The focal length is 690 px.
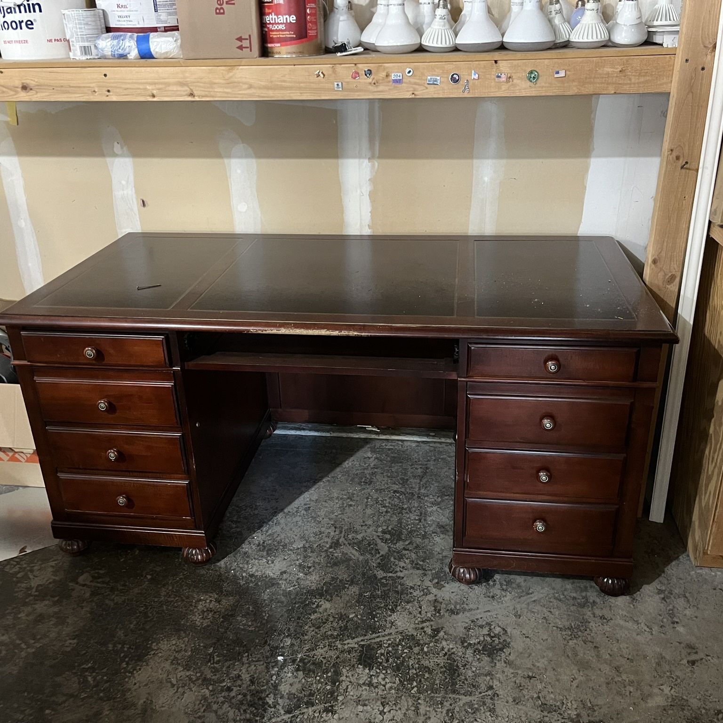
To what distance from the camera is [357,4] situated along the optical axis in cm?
199

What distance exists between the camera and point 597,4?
5.73 feet

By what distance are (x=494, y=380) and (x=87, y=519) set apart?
49.1 inches

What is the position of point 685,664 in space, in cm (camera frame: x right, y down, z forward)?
(78, 73, 167)

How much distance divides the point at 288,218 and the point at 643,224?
3.74ft

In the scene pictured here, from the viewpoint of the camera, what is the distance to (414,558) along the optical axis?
2.03 metres

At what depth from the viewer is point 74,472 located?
77.5 inches

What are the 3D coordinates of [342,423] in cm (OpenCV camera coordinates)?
(-7, 24, 267)

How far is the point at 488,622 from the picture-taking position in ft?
5.92

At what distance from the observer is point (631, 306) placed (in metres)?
1.69

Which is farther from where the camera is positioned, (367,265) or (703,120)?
(367,265)

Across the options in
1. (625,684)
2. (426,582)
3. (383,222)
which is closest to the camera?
(625,684)

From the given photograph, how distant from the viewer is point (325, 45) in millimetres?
1895

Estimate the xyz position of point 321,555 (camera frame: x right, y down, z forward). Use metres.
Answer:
(-0.12, 0.58, 2.05)

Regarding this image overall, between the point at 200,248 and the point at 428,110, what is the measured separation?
831 mm

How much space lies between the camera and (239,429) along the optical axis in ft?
7.64

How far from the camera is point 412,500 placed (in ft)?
7.50

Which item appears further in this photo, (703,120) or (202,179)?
(202,179)

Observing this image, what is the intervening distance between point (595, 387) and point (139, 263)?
4.45ft

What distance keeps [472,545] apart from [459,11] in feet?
4.88

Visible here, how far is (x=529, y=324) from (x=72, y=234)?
1698mm

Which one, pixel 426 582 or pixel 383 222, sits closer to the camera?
pixel 426 582

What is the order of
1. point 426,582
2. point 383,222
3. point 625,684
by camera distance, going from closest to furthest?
1. point 625,684
2. point 426,582
3. point 383,222
